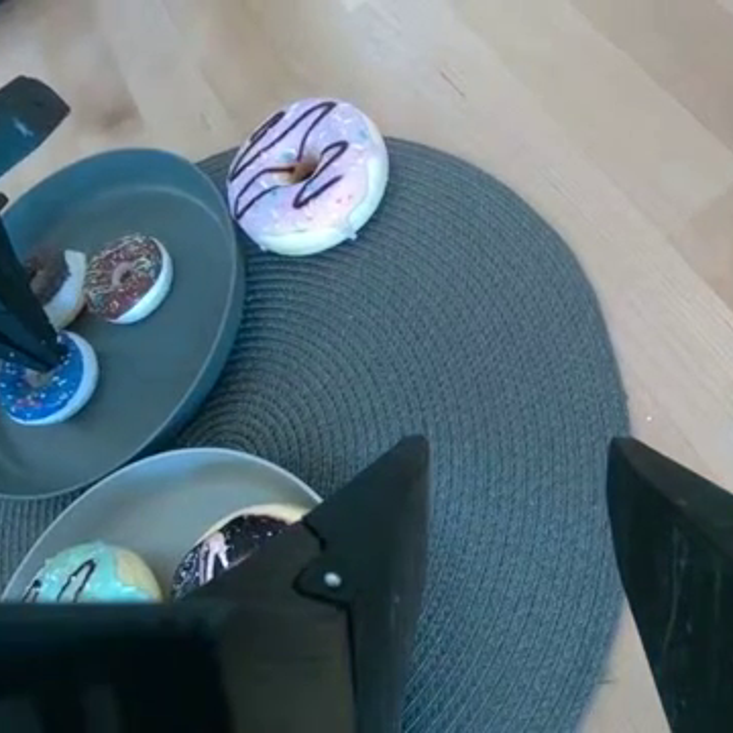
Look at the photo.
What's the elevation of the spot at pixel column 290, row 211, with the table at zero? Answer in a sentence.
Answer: It's 3.1 centimetres up.
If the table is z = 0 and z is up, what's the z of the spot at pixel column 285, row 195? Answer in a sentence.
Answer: Its height is 3.1 centimetres.
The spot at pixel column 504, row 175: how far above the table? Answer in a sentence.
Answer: Its height is 0.0 centimetres.
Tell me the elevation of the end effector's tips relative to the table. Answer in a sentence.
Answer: I'd estimate 15.3 centimetres.
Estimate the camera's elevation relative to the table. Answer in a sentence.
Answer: The camera is at 26.1 centimetres.
